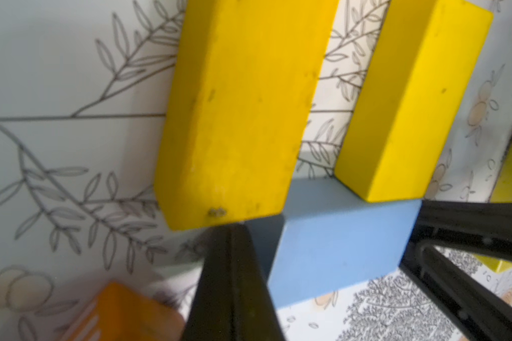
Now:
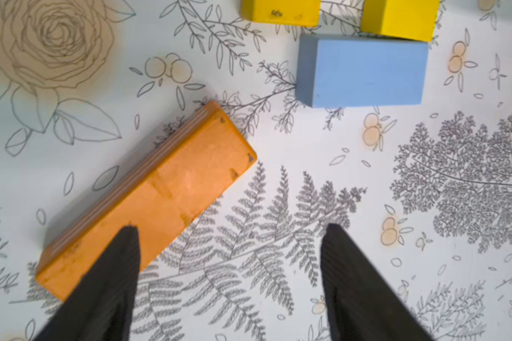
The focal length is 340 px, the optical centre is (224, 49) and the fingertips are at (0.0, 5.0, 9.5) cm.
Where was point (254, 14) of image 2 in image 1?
[177, 212]
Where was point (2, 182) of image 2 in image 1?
out of view
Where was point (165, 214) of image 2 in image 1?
out of view
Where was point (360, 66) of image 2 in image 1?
[334, 249]
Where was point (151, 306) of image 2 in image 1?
out of view
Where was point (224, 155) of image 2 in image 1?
out of view
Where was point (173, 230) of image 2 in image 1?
out of view
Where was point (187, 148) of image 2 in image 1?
out of view
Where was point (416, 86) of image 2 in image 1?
[396, 251]
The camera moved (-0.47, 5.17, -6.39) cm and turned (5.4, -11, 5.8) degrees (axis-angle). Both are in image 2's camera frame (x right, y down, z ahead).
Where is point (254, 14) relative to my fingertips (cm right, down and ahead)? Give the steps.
In image 1: (177, 212)
Lens distortion: small
With the camera's turn undone = (177, 212) rotated by (-5.4, 11, -5.8) degrees = (261, 254)
Disparity in y = 254 - 14 = 240 px
Pixels from centre = 254 - 49 = 205 px
Depth = (focal length * move down - pixels from centre * move ahead) / disparity = (340 * 5.17 - 205 * (-6.39)) / 240 = (1757.8 - (-1309.95)) / 240 = 3067.75 / 240 = 12.8 cm
Right of the camera = (x - centre x) * depth / focal length = (254 - 224) * 12.8 / 340 = 1.1 cm
Down from the camera = (y - centre y) * depth / focal length = (14 - 49) * 12.8 / 340 = -1.3 cm
Offset = (right, down, depth) - fingertips = (1.1, -1.3, 12.8) - (0.0, 5.0, 9.5) = (1.1, -6.3, 3.3) cm
Between the fingers? no
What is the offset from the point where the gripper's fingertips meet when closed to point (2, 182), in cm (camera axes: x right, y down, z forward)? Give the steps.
In image 1: out of view, so can't triangulate
Estimated depth ≈ 12.5 cm
Right of the camera ≈ -8.2 cm
Down from the camera ≈ 4.6 cm
Offset = (right, down, depth) - fingertips = (-8.2, 4.6, 12.5) - (0.0, 5.0, 9.5) = (-8.2, -0.4, 3.0) cm
Between the fingers? no
